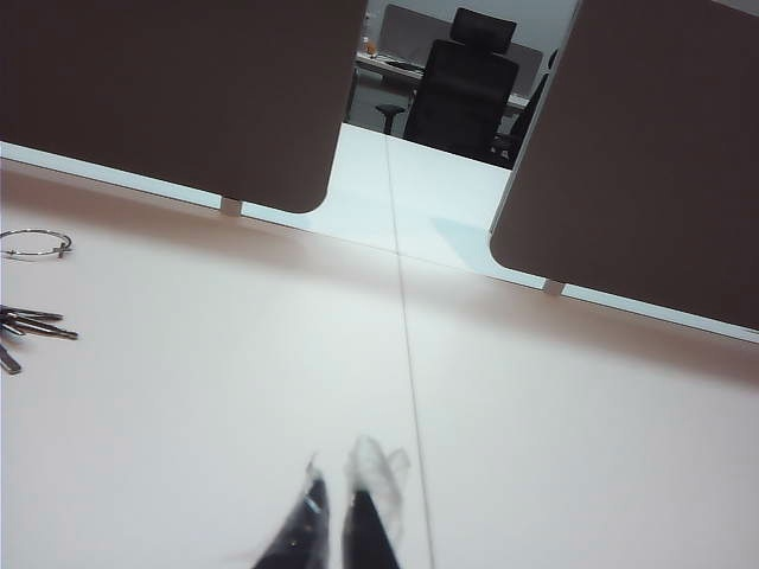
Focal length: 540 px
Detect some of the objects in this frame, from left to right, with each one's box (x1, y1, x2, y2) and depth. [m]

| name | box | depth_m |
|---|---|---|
| dark desk divider panel | [0, 0, 364, 212] | 0.541 |
| metal key | [0, 344, 21, 375] | 0.325 |
| metal key | [5, 312, 78, 339] | 0.359 |
| black office chair | [377, 8, 518, 161] | 2.876 |
| dark desk divider panel | [378, 4, 543, 97] | 3.872 |
| dark desk divider panel | [491, 0, 759, 328] | 0.595 |

